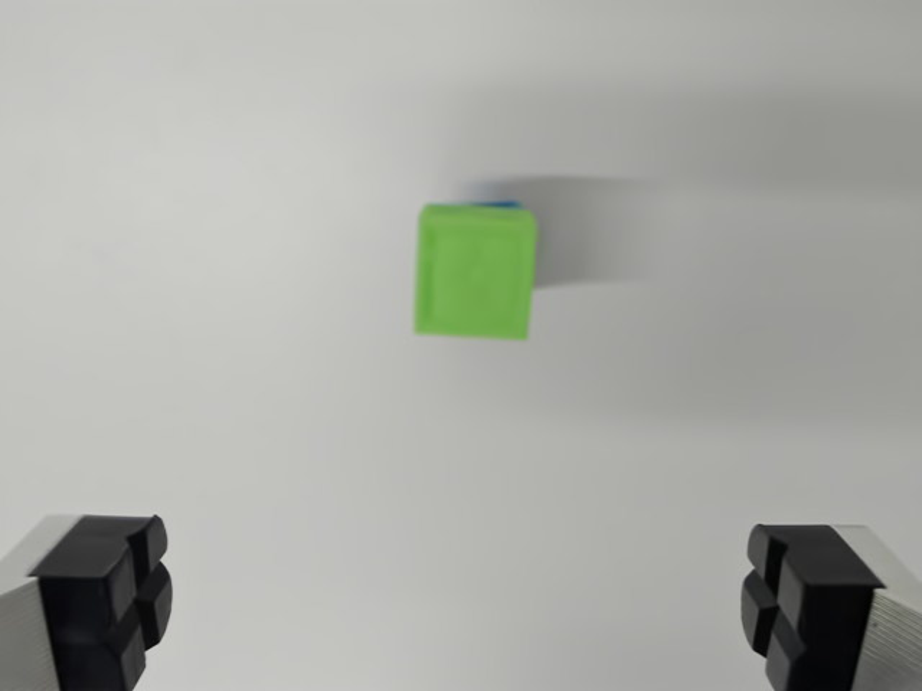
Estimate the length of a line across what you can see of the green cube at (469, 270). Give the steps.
Real span ≈ 5.2 cm
Edges: (419, 268), (534, 274)
Apparent span = √((534 − 419)² + (274 − 268)²) = 115 px
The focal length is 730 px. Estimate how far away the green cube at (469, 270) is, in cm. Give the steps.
Distance = focal length × real span ÷ apparent span = 730 × 5.2 ÷ 115 = 33.0 cm
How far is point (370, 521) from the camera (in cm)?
48.6
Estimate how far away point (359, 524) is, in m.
0.487
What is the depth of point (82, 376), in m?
0.460
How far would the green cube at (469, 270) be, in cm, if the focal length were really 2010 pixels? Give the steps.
Distance = focal length × real span ÷ apparent span = 2010 × 5.2 ÷ 115 = 90.9 cm
